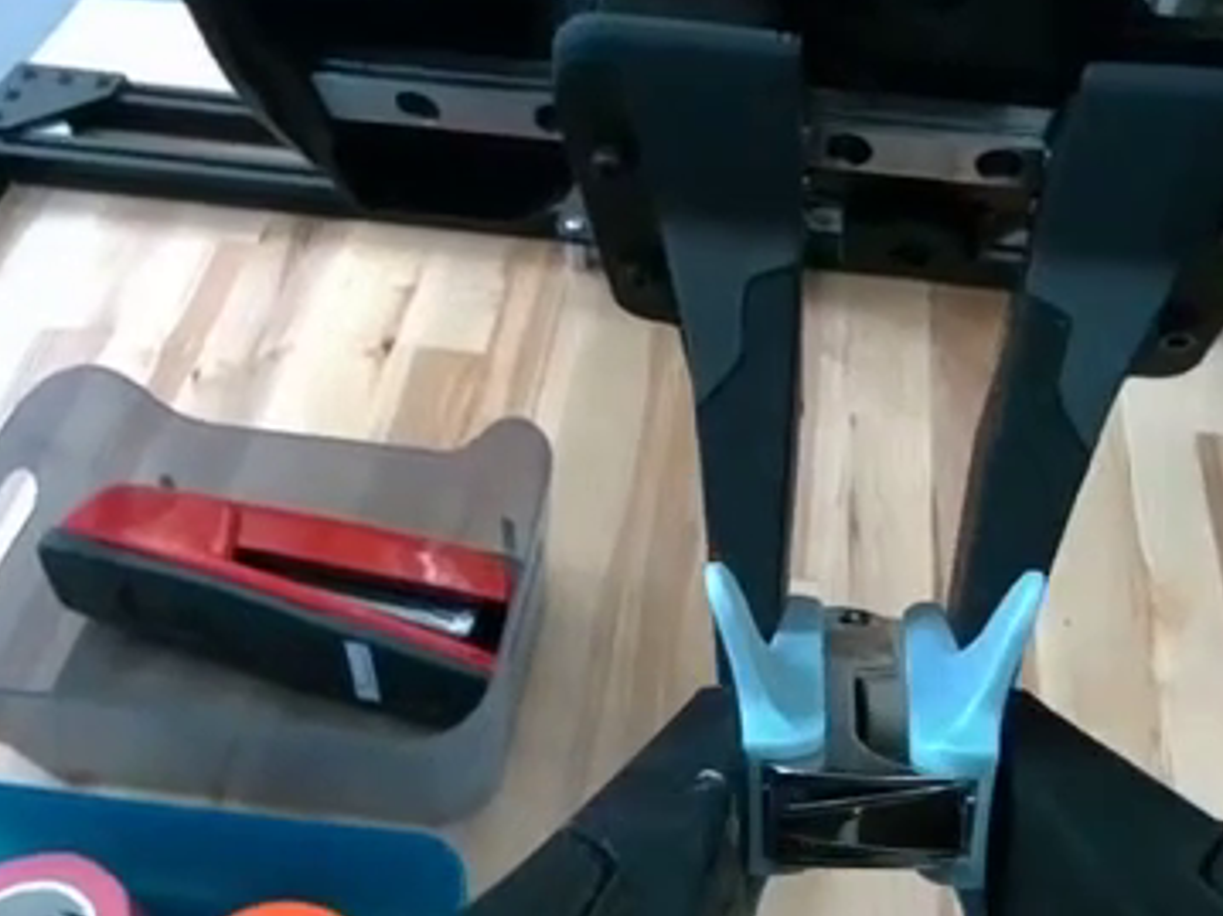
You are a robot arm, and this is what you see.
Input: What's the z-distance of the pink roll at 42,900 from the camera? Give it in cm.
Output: 33.2 cm.
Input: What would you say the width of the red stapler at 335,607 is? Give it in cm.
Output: 6.3 cm.
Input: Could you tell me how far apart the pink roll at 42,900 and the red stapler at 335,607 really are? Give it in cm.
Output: 12.8 cm.
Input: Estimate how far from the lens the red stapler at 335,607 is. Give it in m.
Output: 0.401 m.
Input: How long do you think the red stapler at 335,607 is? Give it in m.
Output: 0.170 m.
